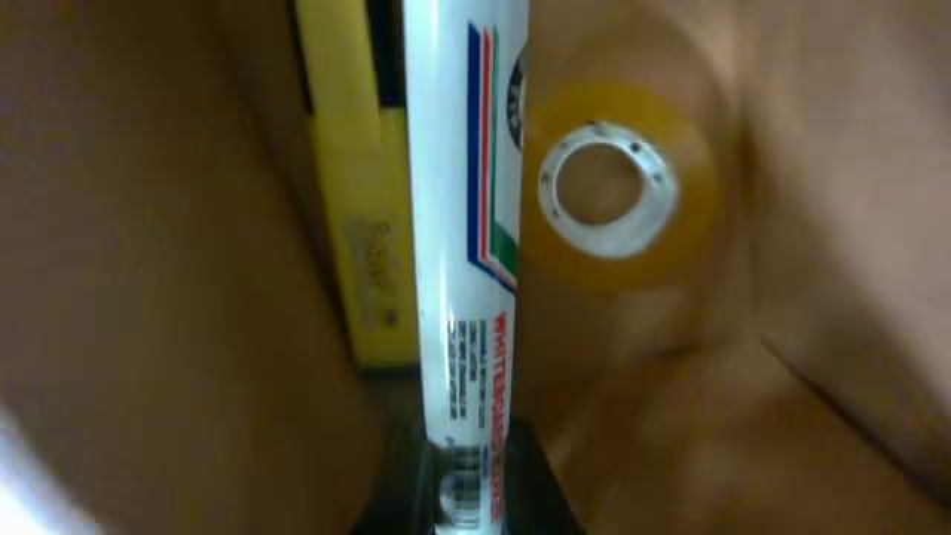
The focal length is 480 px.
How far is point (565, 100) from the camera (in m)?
0.130
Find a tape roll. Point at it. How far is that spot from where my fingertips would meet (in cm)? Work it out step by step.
Where the fingertips would meet: pixel (470, 442), depth: about 9.5 cm
Tape roll: pixel (604, 187), depth: about 14.2 cm
Ahead = object depth - fingertip depth = 14.2 - 9.5 = 4.7 cm
Right of the fingertips: about 3.9 cm
Down from the fingertips: about -5.8 cm
Total distance = sqrt(ahead^2 + right^2 + down^2) = sqrt(4.7^2 + 3.9^2 + (-5.8)^2) = 8.4 cm
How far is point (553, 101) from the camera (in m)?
0.131
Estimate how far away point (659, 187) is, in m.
0.138
